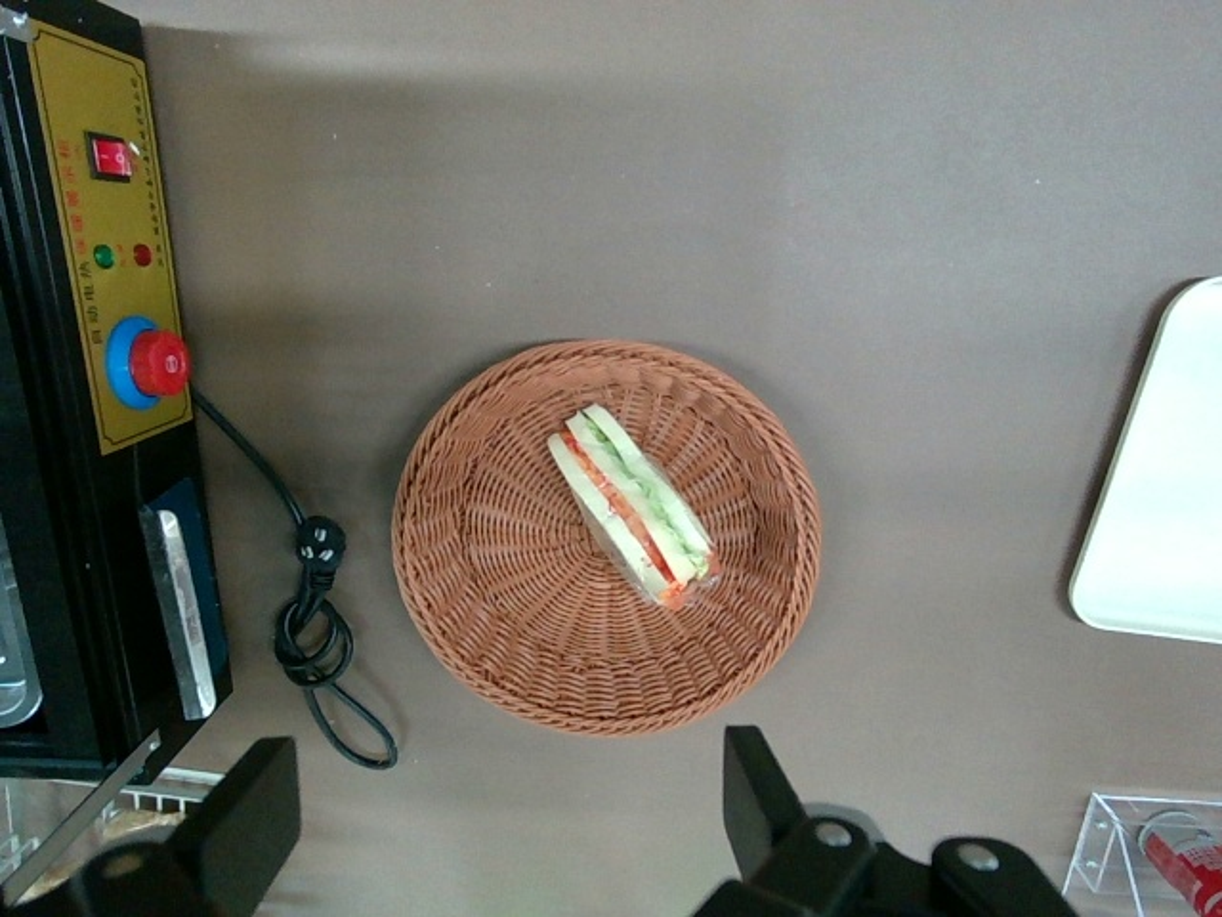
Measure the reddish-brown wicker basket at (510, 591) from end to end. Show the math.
True size ≈ 29.2 cm
Opposite edges: (394, 537), (820, 537)
Size in the image = 820 − 394 = 426 px
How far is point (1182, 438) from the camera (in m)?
0.529
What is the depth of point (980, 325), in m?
0.513
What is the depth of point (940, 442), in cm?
53.8
